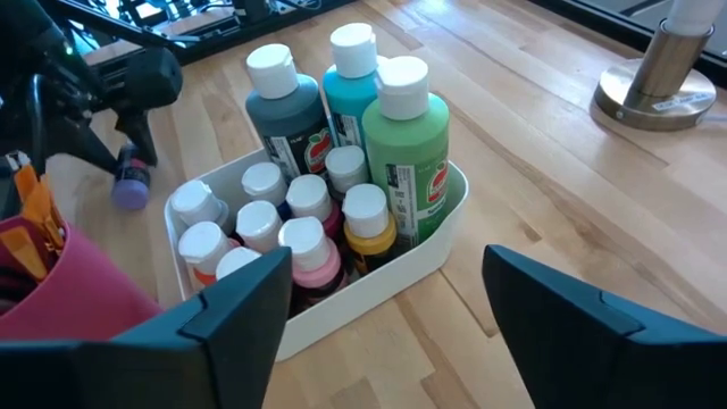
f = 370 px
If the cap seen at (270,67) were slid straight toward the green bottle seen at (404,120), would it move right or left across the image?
right

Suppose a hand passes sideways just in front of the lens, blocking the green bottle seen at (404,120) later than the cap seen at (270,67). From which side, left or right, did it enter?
left

